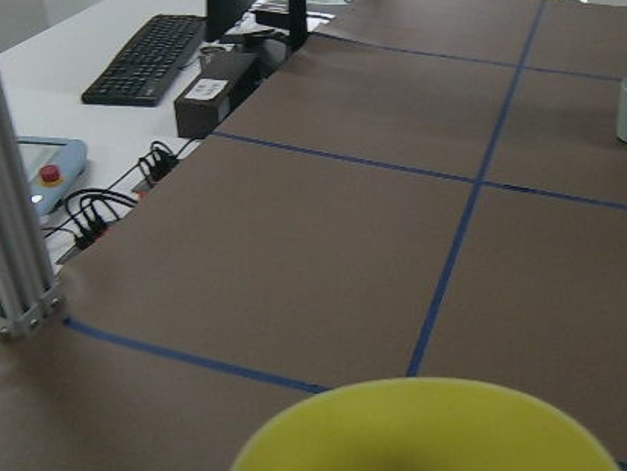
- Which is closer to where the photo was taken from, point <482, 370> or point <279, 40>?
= point <482, 370>
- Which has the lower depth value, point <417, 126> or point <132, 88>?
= point <417, 126>
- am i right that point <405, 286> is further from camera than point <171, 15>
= No.
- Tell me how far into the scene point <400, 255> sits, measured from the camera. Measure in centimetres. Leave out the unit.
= 80.2
